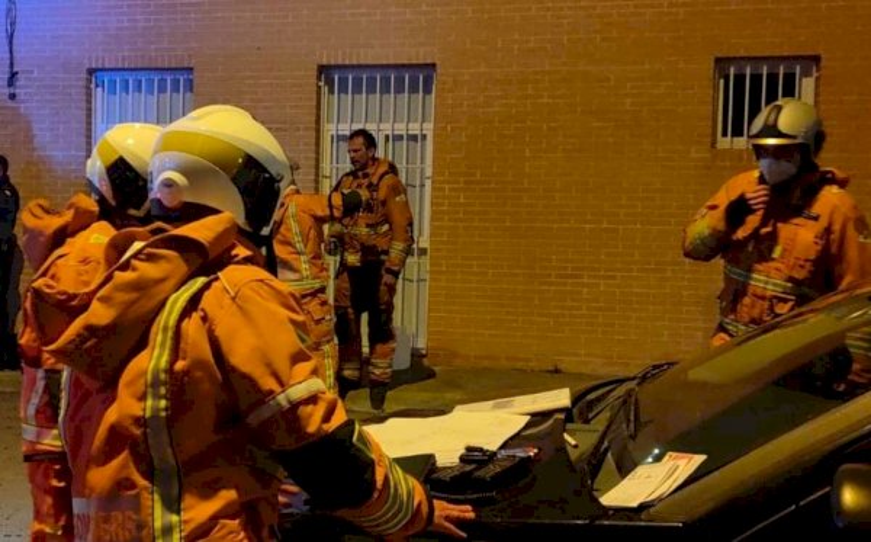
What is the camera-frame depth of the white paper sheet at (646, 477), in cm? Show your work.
Edges: (599, 500), (707, 456)
True size parallel to the image plane ~ 25.3 cm
Apparent size = sqrt((707 - 599)**2 + (500 - 456)**2) = 117 px
Focal length ~ 1080 px
Distance from the camera = focal length * true size / apparent size = 1080 * 25.3 / 117 = 233.5 cm
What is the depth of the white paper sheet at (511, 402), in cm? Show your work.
Edges: (453, 411), (571, 393)
True size parallel to the image plane ~ 36.3 cm
Apparent size = sqrt((571 - 453)**2 + (411 - 393)**2) = 119 px
Distance from the camera = focal length * true size / apparent size = 1080 * 36.3 / 119 = 329.4 cm
